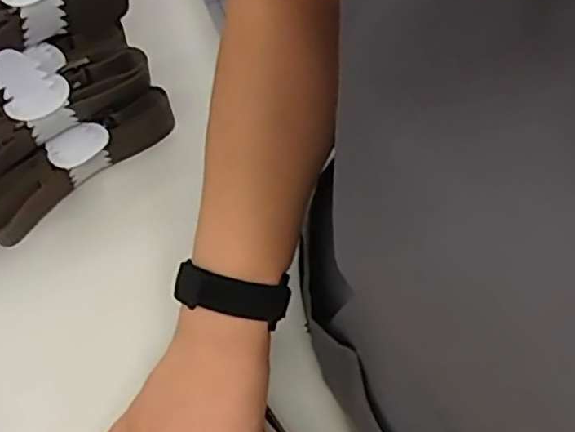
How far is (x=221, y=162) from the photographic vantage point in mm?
361

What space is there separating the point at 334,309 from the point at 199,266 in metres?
0.09

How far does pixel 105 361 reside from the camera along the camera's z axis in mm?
485

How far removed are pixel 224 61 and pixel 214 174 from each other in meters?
0.06

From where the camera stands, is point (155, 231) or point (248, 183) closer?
point (248, 183)

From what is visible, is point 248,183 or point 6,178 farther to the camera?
point 6,178

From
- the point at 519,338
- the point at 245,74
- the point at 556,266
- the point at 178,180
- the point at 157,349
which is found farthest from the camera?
the point at 178,180

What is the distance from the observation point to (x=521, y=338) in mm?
220

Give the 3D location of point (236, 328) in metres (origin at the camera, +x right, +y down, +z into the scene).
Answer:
(-0.030, 0.065, 0.367)

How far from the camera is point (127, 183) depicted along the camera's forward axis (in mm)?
555

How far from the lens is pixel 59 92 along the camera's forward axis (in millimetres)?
512

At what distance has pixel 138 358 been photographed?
0.48 metres

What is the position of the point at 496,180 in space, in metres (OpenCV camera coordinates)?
(0.068, -0.012, 0.209)

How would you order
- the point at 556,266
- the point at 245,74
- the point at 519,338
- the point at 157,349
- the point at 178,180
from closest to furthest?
the point at 556,266
the point at 519,338
the point at 245,74
the point at 157,349
the point at 178,180

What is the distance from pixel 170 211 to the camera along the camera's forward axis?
0.54m

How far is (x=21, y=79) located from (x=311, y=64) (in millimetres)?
270

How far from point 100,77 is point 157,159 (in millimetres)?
85

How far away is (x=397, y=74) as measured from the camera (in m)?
0.23

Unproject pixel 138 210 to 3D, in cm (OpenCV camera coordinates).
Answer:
(-12.7, -0.5, 54.1)

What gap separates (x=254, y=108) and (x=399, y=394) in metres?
0.17

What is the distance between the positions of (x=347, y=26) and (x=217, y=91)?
0.12 metres

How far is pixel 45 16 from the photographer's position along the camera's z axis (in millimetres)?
506
